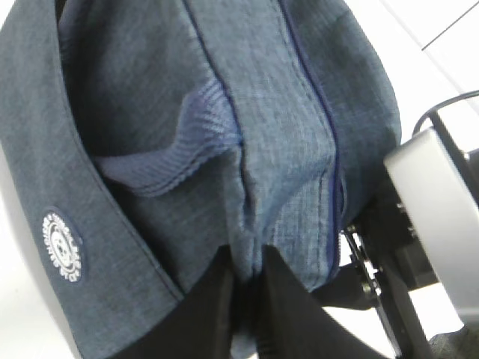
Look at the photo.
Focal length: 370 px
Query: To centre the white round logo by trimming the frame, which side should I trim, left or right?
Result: right
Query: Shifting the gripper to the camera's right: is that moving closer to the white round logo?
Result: no
